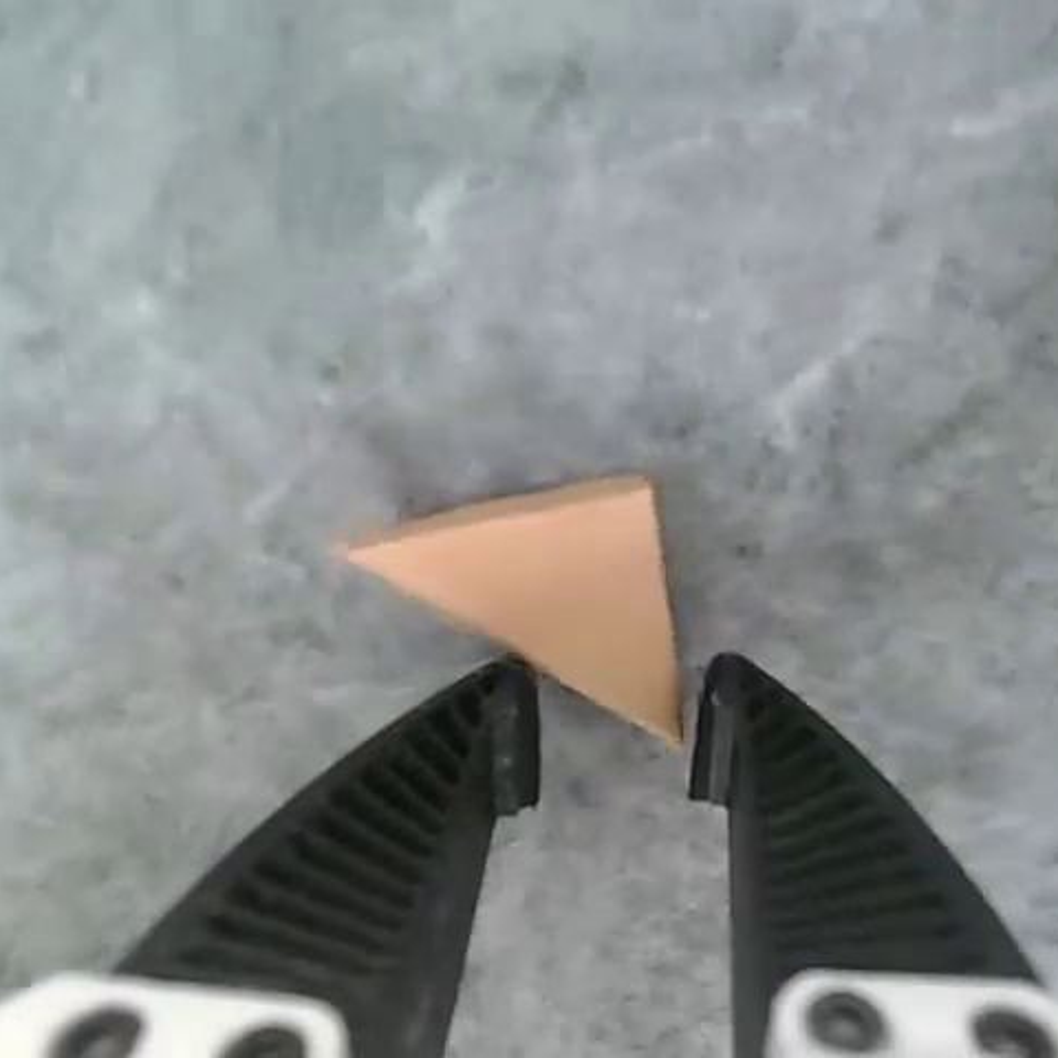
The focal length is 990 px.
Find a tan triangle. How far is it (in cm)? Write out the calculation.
Location: (554, 571)
Opposite edges: (511, 646), (605, 479)
Size in pixels = sqrt((605 - 511)^2 + (646 - 479)^2) = 192 px
Actual size: about 2.2 cm
Distance = focal length * actual size / size in pixels = 990 * 2.2 / 192 = 11.3 cm
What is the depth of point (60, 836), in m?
0.12
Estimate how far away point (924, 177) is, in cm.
11.0
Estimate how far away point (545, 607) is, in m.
0.11
